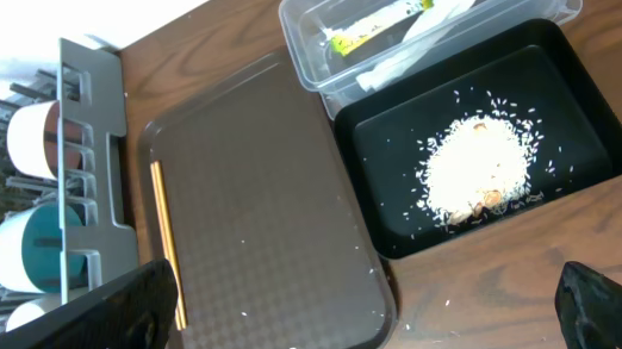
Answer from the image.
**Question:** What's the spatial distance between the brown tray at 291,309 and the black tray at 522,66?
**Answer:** Roughly 39.3 centimetres

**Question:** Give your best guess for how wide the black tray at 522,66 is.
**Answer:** Roughly 19.0 centimetres

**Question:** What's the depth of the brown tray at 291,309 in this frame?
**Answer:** Roughly 45.9 centimetres

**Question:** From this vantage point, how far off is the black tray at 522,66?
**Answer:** Roughly 44.5 centimetres

